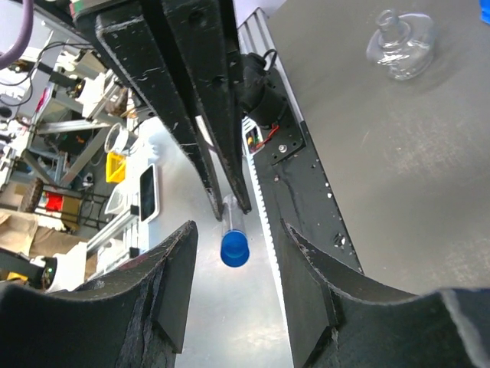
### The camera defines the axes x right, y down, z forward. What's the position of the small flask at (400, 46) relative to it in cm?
(18.8, -16.9, 35.7)

